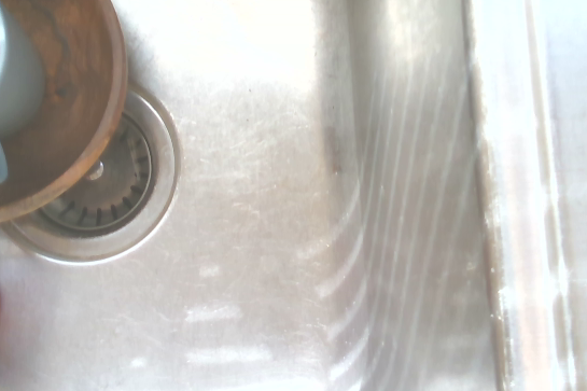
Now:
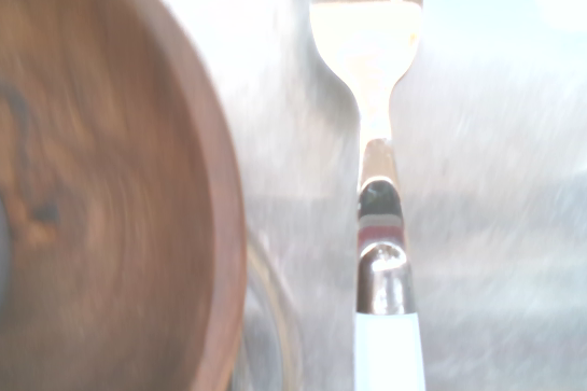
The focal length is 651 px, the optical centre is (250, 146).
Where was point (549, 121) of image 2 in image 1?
[285, 62]
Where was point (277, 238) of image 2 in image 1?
[173, 101]
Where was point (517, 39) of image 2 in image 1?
[275, 28]
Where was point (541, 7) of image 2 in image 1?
[286, 16]
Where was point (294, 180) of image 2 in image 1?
[182, 78]
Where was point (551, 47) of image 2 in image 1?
[289, 33]
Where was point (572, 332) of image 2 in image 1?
[285, 145]
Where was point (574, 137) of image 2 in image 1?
[294, 69]
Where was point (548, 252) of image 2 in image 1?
[279, 114]
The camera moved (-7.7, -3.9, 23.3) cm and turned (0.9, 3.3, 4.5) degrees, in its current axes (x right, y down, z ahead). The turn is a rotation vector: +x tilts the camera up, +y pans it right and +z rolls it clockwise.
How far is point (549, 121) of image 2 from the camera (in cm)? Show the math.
Match in image 1: (285, 62)
Lens distortion: small
With the camera's turn undone = (285, 62) rotated by (-0.9, -3.3, -4.5) degrees = (241, 71)
Shift in x = 241 - 549 = -308 px
Pixels from centre = 241 - 250 = -9 px
Depth = (focal length × move right - pixels from centre × move ahead) / shift = (651 × (-7.7) - (-9) × 23.3) / (-308) = (-5012.7 - (-209.7)) / (-308) = -4803 / (-308) = 15.6 cm
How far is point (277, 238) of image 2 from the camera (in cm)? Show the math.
Match in image 1: (173, 101)
Lens distortion: small
With the camera's turn undone = (173, 101) rotated by (-0.9, -3.3, -4.5) degrees = (132, 119)
Shift in x = 132 - 277 = -145 px
Pixels from centre = 132 - 250 = -118 px
Depth = (focal length × move right - pixels from centre × move ahead) / shift = (651 × (-7.7) - (-118) × 23.3) / (-145) = (-5012.7 - (-2749.4)) / (-145) = -2263.3 / (-145) = 15.6 cm
